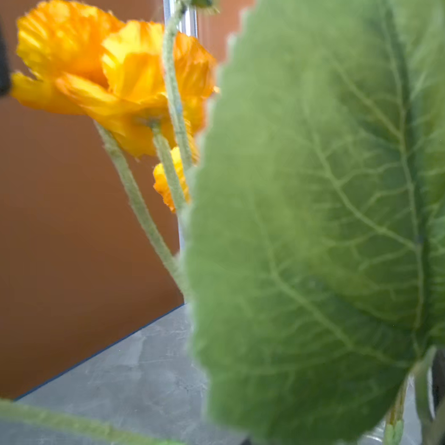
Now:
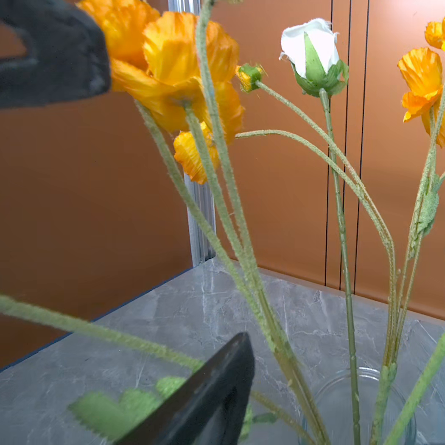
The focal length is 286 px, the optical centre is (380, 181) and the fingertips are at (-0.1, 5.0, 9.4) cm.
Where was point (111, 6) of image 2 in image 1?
[68, 16]
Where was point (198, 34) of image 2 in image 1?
[164, 43]
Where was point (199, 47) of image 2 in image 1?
[165, 57]
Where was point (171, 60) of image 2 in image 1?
[135, 74]
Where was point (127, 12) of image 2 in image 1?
[86, 23]
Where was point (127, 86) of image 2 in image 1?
[82, 103]
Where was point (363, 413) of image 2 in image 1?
out of view
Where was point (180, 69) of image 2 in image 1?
[145, 84]
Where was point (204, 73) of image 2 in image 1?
[170, 86]
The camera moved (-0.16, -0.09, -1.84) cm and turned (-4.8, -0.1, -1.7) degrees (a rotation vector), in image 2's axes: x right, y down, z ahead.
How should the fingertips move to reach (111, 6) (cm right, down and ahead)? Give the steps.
Same point in image 1: (68, 16)
Lens distortion: small
Without the rotation = (68, 16) rotated by (4.8, 0.1, 1.7) degrees = (57, -27)
Parallax in x = 57 − 111 = -54 px
Pixels from centre = 57 − 380 = -323 px
Depth = (focal length × move right − pixels from centre × move ahead) / parallax = (286 × (-0.16) − (-323) × (-1.84)) / (-54) = (-45.76 − 594.32) / (-54) = -640.08 / (-54) = 11.9 cm
Right of the camera ≈ -11.2 cm
Down from the camera ≈ -6.9 cm
Offset = (right, down, depth) − fingertips = (-11.2, -6.9, 11.9) − (-0.1, 5.0, 9.4) = (-11.1, -11.9, 2.5) cm
Is that point where the fingertips would close? no
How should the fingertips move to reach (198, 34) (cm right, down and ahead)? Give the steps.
Same point in image 1: (164, 43)
Lens distortion: small
Without the rotation = (164, 43) rotated by (4.8, 0.1, 1.7) degrees = (159, 6)
Parallax in x = 159 − 198 = -39 px
Pixels from centre = 159 − 380 = -221 px
Depth = (focal length × move right − pixels from centre × move ahead) / parallax = (286 × (-0.16) − (-221) × (-1.84)) / (-39) = (-45.76 − 406.64) / (-39) = -452.4 / (-39) = 11.6 cm
Right of the camera ≈ -7.4 cm
Down from the camera ≈ -5.6 cm
Offset = (right, down, depth) − fingertips = (-7.4, -5.6, 11.6) − (-0.1, 5.0, 9.4) = (-7.3, -10.6, 2.2) cm
Is that point where the fingertips would close? no
